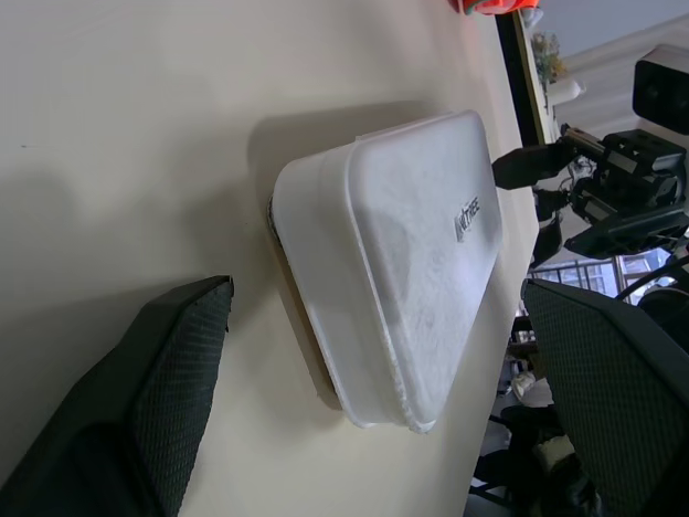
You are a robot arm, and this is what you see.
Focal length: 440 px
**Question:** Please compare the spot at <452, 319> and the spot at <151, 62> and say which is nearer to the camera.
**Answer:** The nearer one is the spot at <151, 62>.

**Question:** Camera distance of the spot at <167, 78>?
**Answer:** Roughly 9.9 centimetres from the viewpoint.

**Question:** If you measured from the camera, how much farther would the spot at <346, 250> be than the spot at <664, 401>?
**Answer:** It's 4.6 centimetres deeper.

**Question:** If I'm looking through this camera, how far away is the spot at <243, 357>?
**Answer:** Maybe 10.7 centimetres.

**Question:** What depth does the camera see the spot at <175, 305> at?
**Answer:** 7.5 centimetres, roughly.

